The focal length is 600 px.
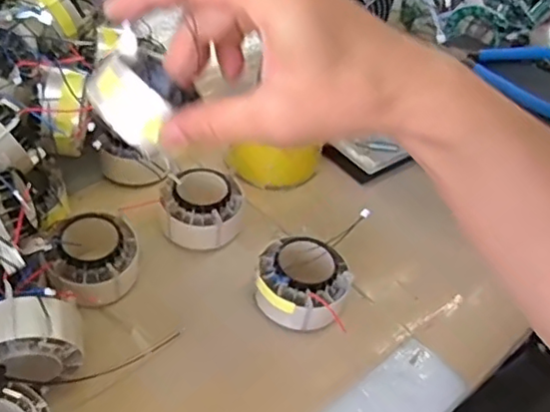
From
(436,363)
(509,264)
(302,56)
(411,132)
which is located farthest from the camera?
(436,363)

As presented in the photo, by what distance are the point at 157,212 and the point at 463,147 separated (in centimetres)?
27.1

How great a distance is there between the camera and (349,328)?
44.7 cm

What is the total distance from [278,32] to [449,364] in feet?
0.931

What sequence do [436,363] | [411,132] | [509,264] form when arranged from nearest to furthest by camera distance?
[411,132] → [509,264] → [436,363]

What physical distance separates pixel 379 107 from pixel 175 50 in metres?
0.107

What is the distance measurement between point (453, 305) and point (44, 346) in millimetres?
298

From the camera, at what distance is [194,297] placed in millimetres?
440

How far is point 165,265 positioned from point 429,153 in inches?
9.22

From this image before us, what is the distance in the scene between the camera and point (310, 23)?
26.5cm

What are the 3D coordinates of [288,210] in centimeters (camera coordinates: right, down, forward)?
(1.2, 0.4, 52.2)

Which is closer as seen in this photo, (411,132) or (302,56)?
(302,56)

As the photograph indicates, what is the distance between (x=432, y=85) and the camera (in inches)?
11.10

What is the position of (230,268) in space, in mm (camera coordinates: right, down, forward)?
(-35, 48, 462)

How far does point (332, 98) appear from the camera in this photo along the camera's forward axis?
0.273 metres

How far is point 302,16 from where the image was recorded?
0.863 ft

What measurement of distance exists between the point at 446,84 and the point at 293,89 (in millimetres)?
72

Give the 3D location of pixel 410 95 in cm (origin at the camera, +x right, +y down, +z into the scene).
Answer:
(6.2, -5.1, 28.0)

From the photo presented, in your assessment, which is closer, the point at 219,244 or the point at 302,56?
the point at 302,56

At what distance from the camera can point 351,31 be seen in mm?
277

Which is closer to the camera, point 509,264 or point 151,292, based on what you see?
point 509,264

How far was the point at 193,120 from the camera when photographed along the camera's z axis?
29.7 cm

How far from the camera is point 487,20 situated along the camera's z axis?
659 millimetres
